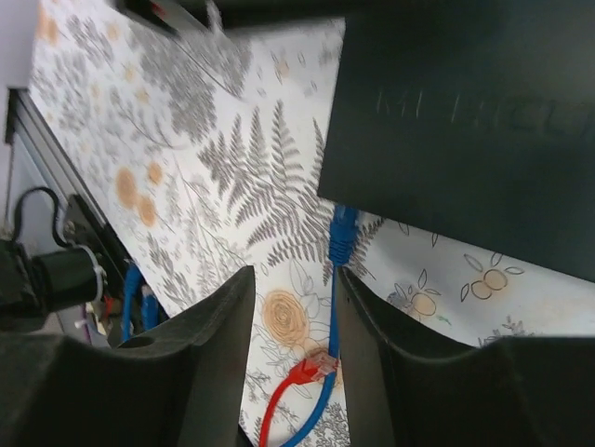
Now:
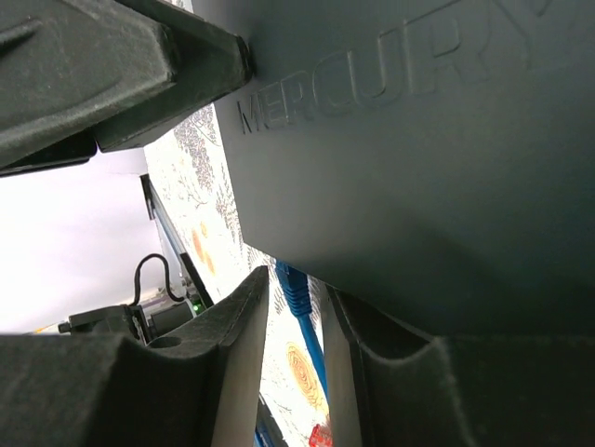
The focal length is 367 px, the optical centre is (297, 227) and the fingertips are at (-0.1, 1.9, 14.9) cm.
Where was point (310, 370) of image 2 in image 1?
[299, 314]
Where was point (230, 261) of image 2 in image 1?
[199, 211]
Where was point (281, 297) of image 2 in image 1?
[285, 249]
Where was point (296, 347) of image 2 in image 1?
[286, 295]
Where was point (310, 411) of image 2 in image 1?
[280, 351]
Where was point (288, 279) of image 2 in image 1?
[343, 230]
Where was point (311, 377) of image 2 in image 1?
[299, 321]
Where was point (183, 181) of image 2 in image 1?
[133, 116]
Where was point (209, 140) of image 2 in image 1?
[225, 89]
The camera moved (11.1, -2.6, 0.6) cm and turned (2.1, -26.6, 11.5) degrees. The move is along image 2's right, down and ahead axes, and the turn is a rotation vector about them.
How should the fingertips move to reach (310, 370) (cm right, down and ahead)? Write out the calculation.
Match in image 1: (299, 314)
Lens distortion: small
Corrected for the turn = (299, 314) rotated by (-2.1, 26.6, -11.5) degrees = (506, 320)
Disparity in x = 506 − 310 = 196 px
Pixels from centre = 506 − 297 = 209 px
Depth = (focal length × move right − pixels from centre × move ahead) / disparity = (367 × 11.1 − 209 × 0.6) / 196 = (4073.7 − 125.4) / 196 = 3948.3 / 196 = 20.1 cm
Right of the camera = (x − centre x) × depth / focal length = (310 − 297) × 20.1 / 367 = 0.7 cm
Down from the camera = (y − centre y) × depth / focal length = (370 − 227) × 20.1 / 367 = 7.8 cm
Offset = (right, down, depth) − fingertips = (0.7, 7.8, 20.1) − (-0.1, 1.9, 14.9) = (0.8, 5.9, 5.2) cm
If I closed now, would that point be between the fingertips? no
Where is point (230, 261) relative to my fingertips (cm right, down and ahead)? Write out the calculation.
Match in image 1: (199, 211)
Lens distortion: small
Corrected for the turn = (199, 211) rotated by (-2.1, 26.6, -11.5) degrees = (372, 227)
Disparity in x = 372 − 230 = 142 px
Pixels from centre = 372 − 297 = 75 px
Depth = (focal length × move right − pixels from centre × move ahead) / disparity = (367 × 11.1 − 75 × 0.6) / 142 = (4073.7 − 45) / 142 = 4028.7 / 142 = 28.4 cm
Right of the camera = (x − centre x) × depth / focal length = (230 − 297) × 28.4 / 367 = -5.2 cm
Down from the camera = (y − centre y) × depth / focal length = (261 − 227) × 28.4 / 367 = 2.6 cm
Offset = (right, down, depth) − fingertips = (-5.2, 2.6, 28.4) − (-0.1, 1.9, 14.9) = (-5.1, 0.7, 13.5) cm
If I closed now, would that point be between the fingertips? no
